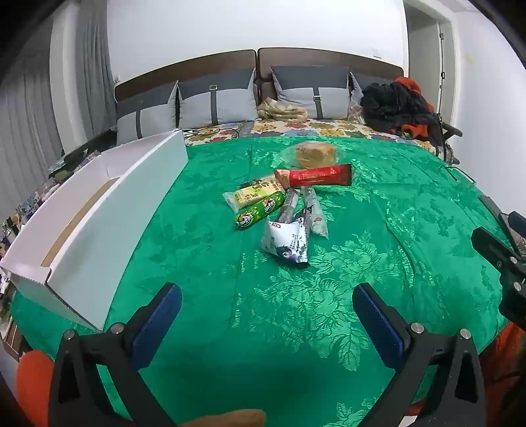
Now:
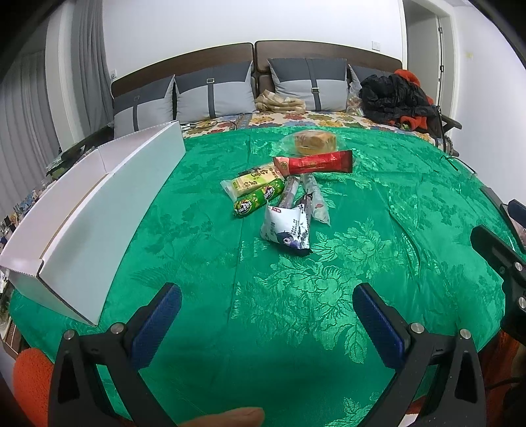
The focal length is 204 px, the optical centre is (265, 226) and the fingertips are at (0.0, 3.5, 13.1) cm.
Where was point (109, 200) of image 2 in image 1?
[114, 210]
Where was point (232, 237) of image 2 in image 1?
[233, 249]
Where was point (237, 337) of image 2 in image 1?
[237, 345]
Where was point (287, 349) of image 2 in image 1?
[284, 357]
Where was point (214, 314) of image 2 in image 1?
[215, 323]
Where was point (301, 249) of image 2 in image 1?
[300, 263]
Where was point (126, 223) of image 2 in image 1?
[130, 232]
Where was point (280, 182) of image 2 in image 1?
[281, 195]
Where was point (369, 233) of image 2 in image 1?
[366, 246]
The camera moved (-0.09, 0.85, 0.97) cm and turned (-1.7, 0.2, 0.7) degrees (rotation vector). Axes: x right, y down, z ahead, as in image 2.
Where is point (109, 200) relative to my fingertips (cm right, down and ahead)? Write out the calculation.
In image 1: (114, 210)
Lens distortion: too large to triangulate
Depth ≈ 21.5 cm
Right of the camera ≈ -21.1 cm
Down from the camera ≈ -3.6 cm
From the fingertips = (right, down, depth) − fingertips = (-21.1, -3.6, 21.5) − (0.0, 3.5, 13.1) = (-21.1, -7.1, 8.4) cm
Between the fingers? no
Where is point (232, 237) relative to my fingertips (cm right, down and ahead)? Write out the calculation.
In image 1: (233, 249)
Lens distortion: small
Corrected for the turn = (233, 249) rotated by (1.7, -0.2, -0.7) degrees = (233, 243)
Disparity in y = 243 − 237 = 6 px, too small to triangulate
Depth ≈ 25.8 cm
Right of the camera = (x − centre x) × depth / focal length = (232 − 265) × 25.8 / 204 = -4.2 cm
Down from the camera = (y − centre y) × depth / focal length = (237 − 226) × 25.8 / 204 = 1.4 cm
From the fingertips = (right, down, depth) − fingertips = (-4.2, 1.4, 25.8) − (0.0, 3.5, 13.1) = (-4.2, -2.1, 12.7) cm
Between the fingers? no
